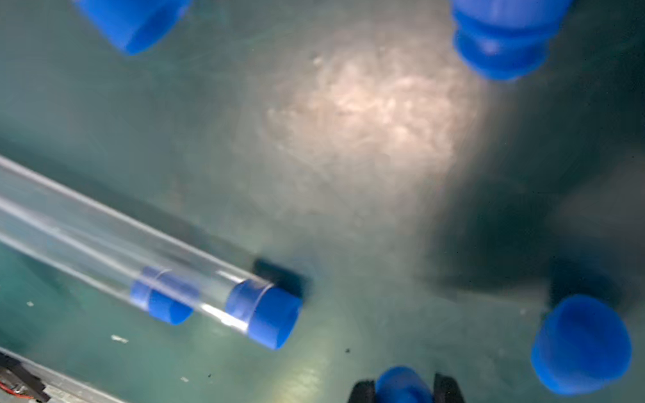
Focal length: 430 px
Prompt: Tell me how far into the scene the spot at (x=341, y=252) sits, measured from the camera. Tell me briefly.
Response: Estimated at 122 millimetres.

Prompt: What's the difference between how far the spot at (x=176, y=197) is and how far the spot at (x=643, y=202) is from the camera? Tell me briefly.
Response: Just about 74 millimetres.

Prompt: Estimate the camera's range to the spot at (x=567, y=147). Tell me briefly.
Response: About 69 millimetres from the camera.

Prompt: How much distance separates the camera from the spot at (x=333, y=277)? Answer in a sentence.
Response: It's roughly 131 millimetres from the lens.

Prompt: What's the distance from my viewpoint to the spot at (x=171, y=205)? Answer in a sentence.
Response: I'd estimate 148 millimetres.

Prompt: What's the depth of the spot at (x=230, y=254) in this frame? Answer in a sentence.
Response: The camera is 150 millimetres from the spot at (x=230, y=254).

